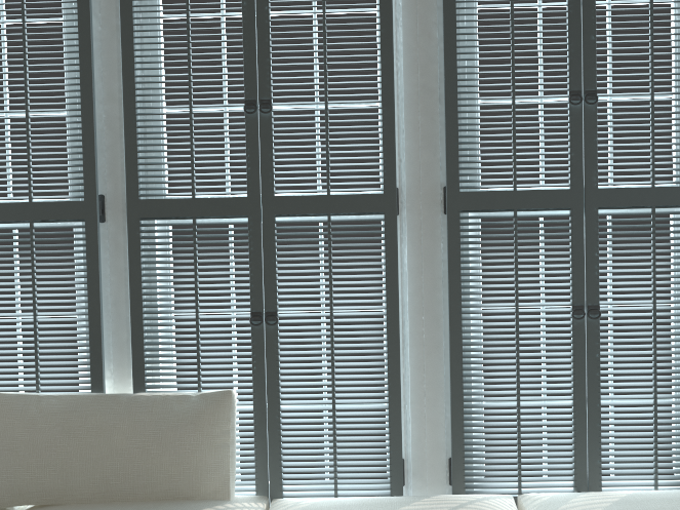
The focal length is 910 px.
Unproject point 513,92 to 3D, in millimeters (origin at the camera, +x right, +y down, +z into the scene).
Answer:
(543, -508, 2836)

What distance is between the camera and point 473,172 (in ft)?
9.59

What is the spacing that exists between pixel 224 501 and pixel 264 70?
1.34 m

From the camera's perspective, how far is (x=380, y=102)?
113 inches

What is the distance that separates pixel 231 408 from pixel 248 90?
1.00m

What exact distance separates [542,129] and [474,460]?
42.6 inches

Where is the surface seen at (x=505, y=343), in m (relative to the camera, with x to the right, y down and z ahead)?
(0.52, 0.28, 2.87)

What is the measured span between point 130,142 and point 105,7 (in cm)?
45

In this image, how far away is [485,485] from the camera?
114 inches

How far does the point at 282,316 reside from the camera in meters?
2.91

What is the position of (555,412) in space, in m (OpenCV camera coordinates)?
(0.68, 0.50, 2.87)

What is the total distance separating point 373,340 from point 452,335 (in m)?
0.25

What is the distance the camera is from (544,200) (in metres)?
2.84

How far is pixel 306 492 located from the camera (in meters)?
3.03

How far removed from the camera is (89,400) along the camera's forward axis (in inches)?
114

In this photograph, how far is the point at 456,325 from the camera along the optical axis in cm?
288

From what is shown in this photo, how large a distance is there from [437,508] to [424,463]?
0.33 meters

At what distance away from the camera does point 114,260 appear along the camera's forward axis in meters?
2.99
